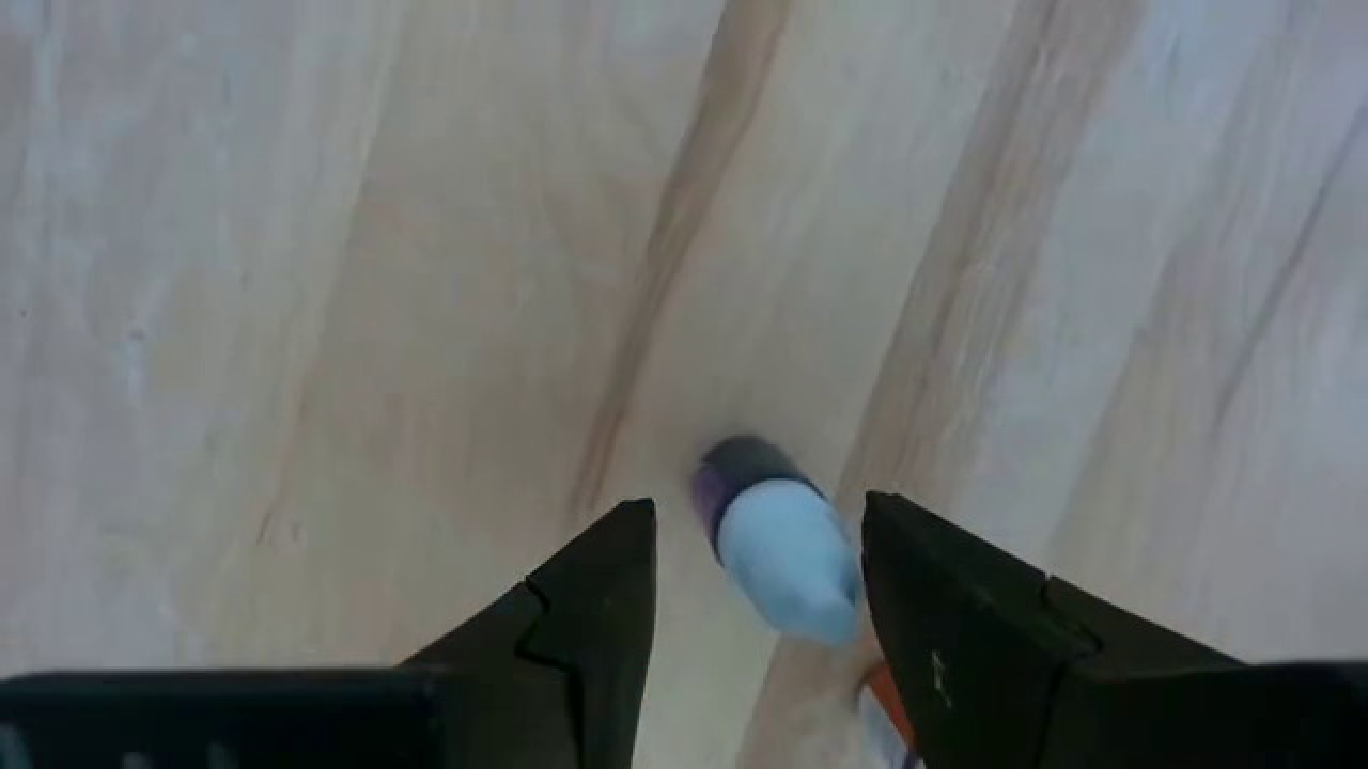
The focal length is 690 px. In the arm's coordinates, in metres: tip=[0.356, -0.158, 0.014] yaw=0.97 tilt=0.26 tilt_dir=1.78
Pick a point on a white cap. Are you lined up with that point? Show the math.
White cap: at (785, 560)
Where the gripper would land: (753, 511)
Offset right in the picture ≈ 0.000 m
Offset up in the picture ≈ -0.002 m
Picture right, in the arm's axes = (cos(yaw), sin(yaw)) = (cos(0.97), sin(0.97)) = (0.565, 0.825)
Picture up, in the arm's axes = (-sin(yaw), cos(yaw)) = (-0.825, 0.565)
Move = offset right · picture right + offset up · picture up = 0.000 · (0.565, 0.825) + (-0.002) · (-0.825, 0.565) = (0.002, -0.001) m
New position = tip + move = (0.356, -0.158) + (0.002, -0.001) = (0.358, -0.159) m
Length of the move = √(0.002² + (-0.001)²) = 0.002 m
Lined up (within 0.02 m)? 0.002 < 0.02, so yes
